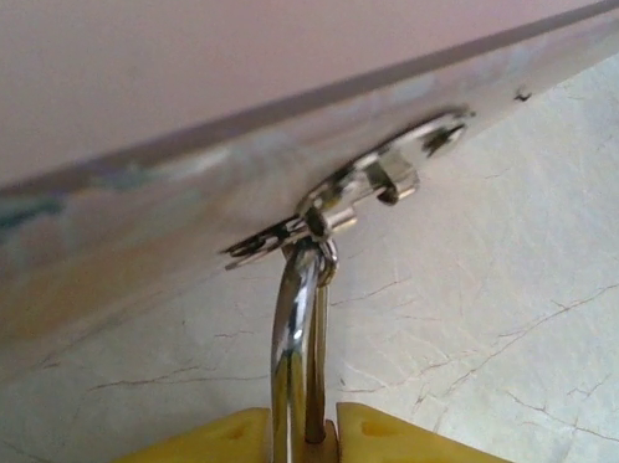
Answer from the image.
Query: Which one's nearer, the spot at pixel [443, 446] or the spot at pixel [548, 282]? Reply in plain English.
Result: Comparing the spot at pixel [443, 446] and the spot at pixel [548, 282], the smaller distance from the camera belongs to the spot at pixel [443, 446].
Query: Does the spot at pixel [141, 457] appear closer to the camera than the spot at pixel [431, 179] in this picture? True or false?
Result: true
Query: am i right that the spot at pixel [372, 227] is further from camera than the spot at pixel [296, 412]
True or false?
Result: true
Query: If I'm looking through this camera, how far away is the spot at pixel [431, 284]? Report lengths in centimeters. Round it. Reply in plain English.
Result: In camera coordinates, the spot at pixel [431, 284] has a depth of 15 centimeters.
